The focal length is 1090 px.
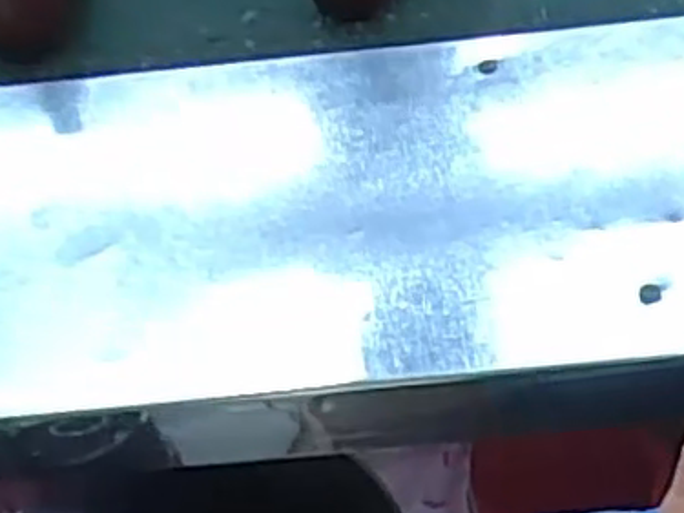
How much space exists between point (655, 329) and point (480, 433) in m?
0.10

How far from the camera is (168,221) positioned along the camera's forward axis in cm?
59.3

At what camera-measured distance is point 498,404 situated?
0.51 m

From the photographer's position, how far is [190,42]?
73.4 cm

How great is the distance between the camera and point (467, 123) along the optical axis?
59.8 cm

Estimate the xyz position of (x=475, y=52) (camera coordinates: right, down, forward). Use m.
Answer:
(0.077, -0.119, 0.621)

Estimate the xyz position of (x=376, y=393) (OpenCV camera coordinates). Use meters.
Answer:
(0.017, 0.063, 0.515)

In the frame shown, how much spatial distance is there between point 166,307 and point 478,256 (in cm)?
15.8

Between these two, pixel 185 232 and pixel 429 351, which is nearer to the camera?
pixel 429 351

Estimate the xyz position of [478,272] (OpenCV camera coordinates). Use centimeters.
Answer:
(6.8, 0.8, 53.8)

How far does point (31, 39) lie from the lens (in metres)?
0.72

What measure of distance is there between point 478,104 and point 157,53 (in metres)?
0.24

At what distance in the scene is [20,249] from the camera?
599 mm

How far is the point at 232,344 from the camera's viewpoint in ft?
1.77

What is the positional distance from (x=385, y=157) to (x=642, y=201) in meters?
0.14

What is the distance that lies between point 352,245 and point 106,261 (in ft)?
0.42

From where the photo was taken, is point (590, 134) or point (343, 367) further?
point (590, 134)

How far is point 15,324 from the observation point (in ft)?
1.86

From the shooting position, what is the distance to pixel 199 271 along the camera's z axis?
571mm

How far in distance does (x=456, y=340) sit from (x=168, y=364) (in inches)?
5.45
